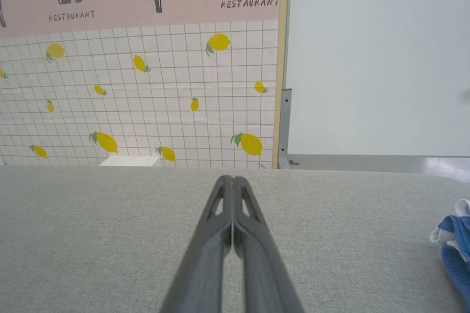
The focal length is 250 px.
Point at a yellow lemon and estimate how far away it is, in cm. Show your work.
Pixel: (251, 143)
Endpoints: (235, 135), (261, 151)
Size in pixels = √((261 - 235)² + (151 - 135)²) = 31 px
Real size ≈ 11.5 cm
Distance from the camera = focal length · real size / size in pixels = 250 · 11.5 / 31 = 92.7 cm
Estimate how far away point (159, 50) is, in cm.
85.6
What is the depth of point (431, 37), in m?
0.865
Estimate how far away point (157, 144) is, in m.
1.019
